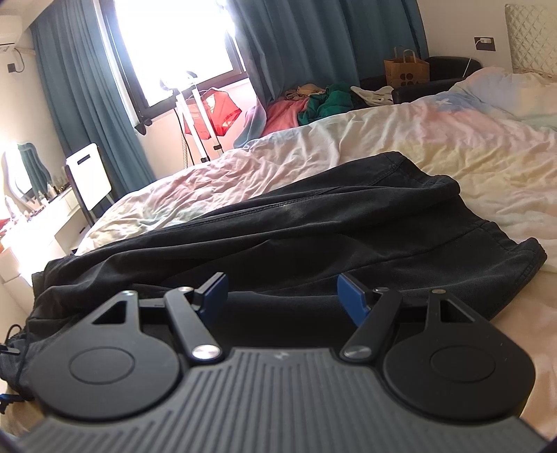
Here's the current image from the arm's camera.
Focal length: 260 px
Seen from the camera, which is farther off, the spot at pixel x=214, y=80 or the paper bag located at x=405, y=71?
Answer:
the spot at pixel x=214, y=80
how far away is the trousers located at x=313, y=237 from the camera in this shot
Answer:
~1 foot
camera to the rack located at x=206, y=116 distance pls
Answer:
~5 feet
